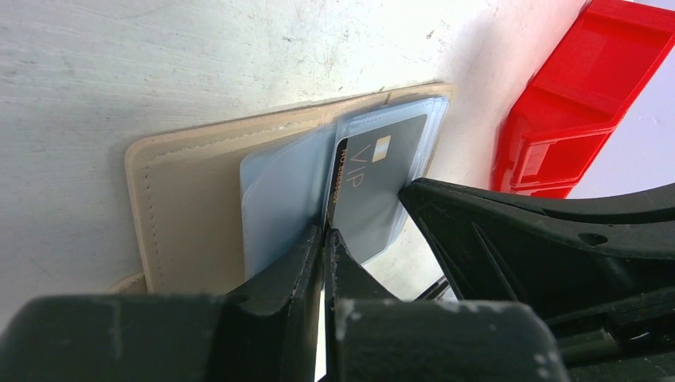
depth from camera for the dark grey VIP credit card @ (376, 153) 14.7cm
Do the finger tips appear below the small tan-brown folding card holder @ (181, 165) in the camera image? Yes
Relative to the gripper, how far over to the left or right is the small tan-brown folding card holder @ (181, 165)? Left by 3.3cm
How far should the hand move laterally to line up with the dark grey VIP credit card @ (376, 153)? Right by 2.2cm
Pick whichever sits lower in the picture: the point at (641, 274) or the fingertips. The point at (641, 274)
